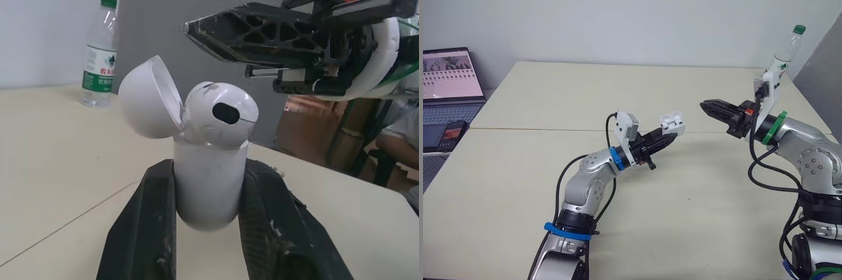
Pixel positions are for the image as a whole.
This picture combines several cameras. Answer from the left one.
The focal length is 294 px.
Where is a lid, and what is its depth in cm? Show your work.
Pixel: (148, 100)
Edge pixels: (134, 69), (168, 136)
Span in the image = √((168 - 134)² + (136 - 69)²) = 75 px
Physical span ≈ 2.0 cm
Distance = focal length × physical span / span in the image = 294 × 2.0 / 75 = 7.8 cm
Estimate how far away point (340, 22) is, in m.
0.149
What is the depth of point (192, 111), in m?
0.073
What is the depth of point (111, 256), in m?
0.062
